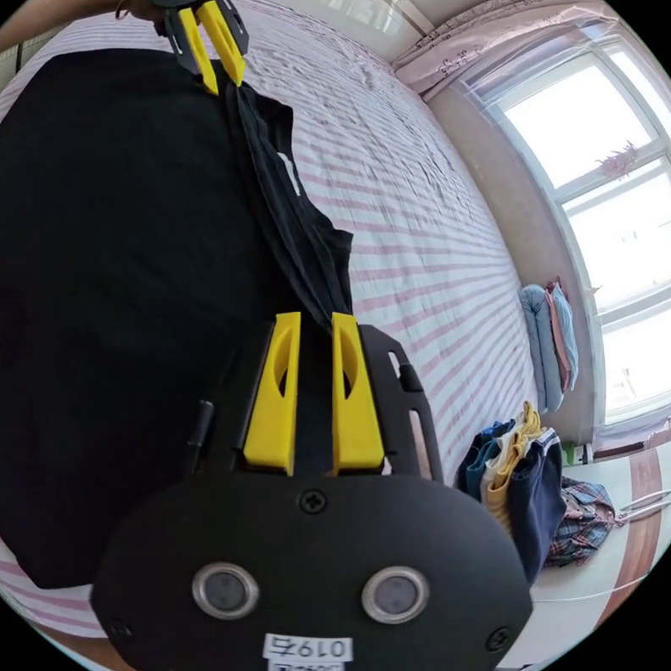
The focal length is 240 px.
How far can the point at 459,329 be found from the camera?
46.2 centimetres

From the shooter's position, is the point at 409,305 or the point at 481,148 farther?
the point at 481,148

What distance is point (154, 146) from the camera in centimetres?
14.9

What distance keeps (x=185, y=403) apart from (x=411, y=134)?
106.5 centimetres

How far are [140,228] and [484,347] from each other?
0.694 metres

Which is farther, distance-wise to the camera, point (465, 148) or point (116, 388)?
point (465, 148)

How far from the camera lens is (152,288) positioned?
0.479ft

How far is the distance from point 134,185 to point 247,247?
0.128 metres

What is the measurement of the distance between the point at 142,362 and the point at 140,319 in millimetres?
31

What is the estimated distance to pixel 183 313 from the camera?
0.160 m

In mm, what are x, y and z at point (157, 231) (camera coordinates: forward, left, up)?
(152, 148, 86)

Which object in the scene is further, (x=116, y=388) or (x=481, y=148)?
(x=481, y=148)

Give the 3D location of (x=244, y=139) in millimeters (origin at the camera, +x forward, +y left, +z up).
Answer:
(214, 107, 236)

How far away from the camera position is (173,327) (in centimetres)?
15.4

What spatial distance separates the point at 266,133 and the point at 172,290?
25.6 cm

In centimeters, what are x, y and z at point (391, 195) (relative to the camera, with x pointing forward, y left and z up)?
(42.4, -11.9, 27.8)

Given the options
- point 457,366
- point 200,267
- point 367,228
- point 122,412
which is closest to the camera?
point 122,412

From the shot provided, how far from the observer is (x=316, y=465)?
20.4 cm

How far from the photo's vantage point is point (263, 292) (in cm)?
20.9

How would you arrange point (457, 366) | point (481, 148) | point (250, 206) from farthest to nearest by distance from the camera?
1. point (481, 148)
2. point (457, 366)
3. point (250, 206)

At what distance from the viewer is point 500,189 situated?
4.105 feet

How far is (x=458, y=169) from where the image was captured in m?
1.011

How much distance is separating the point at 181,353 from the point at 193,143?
0.766 feet
